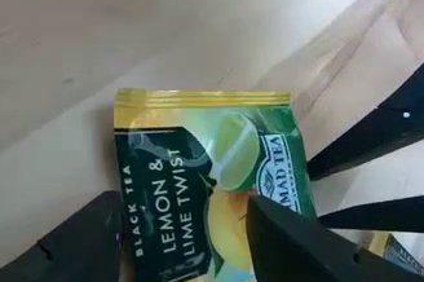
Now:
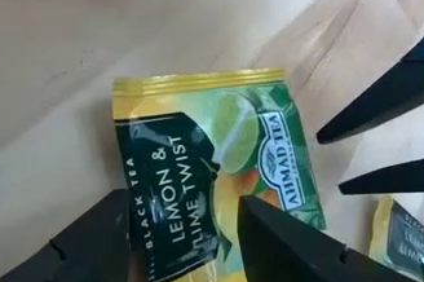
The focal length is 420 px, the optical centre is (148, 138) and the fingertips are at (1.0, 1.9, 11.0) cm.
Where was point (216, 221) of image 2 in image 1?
[209, 236]
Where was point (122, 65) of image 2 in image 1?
[131, 76]
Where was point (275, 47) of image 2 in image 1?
[281, 72]
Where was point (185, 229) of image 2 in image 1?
[177, 241]
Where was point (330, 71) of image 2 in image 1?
[333, 100]
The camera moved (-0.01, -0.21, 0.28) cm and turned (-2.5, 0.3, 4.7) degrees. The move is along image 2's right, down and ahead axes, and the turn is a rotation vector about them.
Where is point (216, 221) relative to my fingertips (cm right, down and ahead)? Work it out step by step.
In image 1: (209, 236)
Lens distortion: small
Corrected for the turn = (209, 236) rotated by (2.5, -0.3, -4.7) degrees = (213, 212)
Parallax in y = 212 - 221 = -9 px, too small to triangulate
Depth by eye ≈ 11.9 cm
Right of the camera = (x - centre x) · depth / focal length = (216 - 148) · 11.9 / 420 = 1.9 cm
Down from the camera = (y - centre y) · depth / focal length = (221 - 138) · 11.9 / 420 = 2.4 cm
Offset = (right, down, depth) - fingertips = (1.9, 2.4, 11.9) - (1.0, 1.9, 11.0) = (0.9, 0.5, 0.9) cm
Between the fingers? maybe
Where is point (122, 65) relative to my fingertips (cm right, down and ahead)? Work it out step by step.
In image 1: (131, 76)
Lens distortion: small
Corrected for the turn = (131, 76) rotated by (2.5, -0.3, -4.7) degrees = (123, 59)
Parallax in y = 59 - 65 = -6 px, too small to triangulate
Depth by eye ≈ 11.6 cm
Right of the camera = (x - centre x) · depth / focal length = (122 - 148) · 11.6 / 420 = -0.7 cm
Down from the camera = (y - centre y) · depth / focal length = (65 - 138) · 11.6 / 420 = -2.0 cm
Offset = (right, down, depth) - fingertips = (-0.7, -2.0, 11.6) - (1.0, 1.9, 11.0) = (-1.7, -3.9, 0.6) cm
Between the fingers? no
